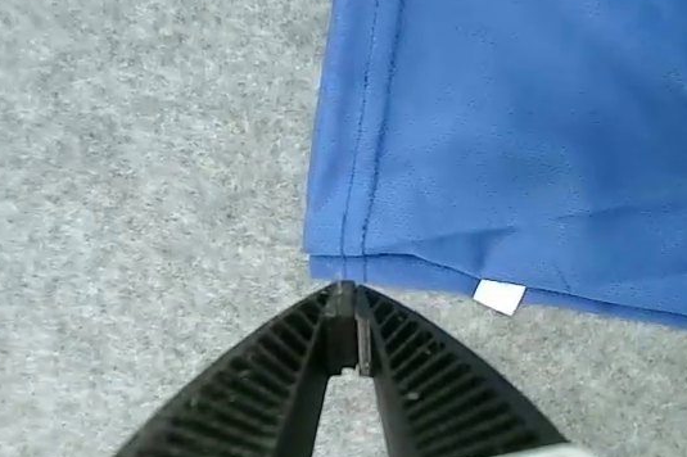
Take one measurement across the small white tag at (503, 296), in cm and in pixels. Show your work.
Actual size ≈ 1.5 cm
Opposite edges: (477, 288), (519, 302)
Size in the image = √((519 - 477)² + (302 - 288)²) = 44 px
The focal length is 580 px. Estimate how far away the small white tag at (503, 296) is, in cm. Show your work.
Distance = focal length × actual size / size in the image = 580 × 1.5 / 44 = 19.8 cm
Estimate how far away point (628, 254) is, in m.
0.188
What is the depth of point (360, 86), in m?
0.183
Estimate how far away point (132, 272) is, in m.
0.205
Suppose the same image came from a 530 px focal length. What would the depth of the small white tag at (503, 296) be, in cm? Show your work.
Distance = focal length × actual size / size in the image = 530 × 1.5 / 44 = 18.1 cm
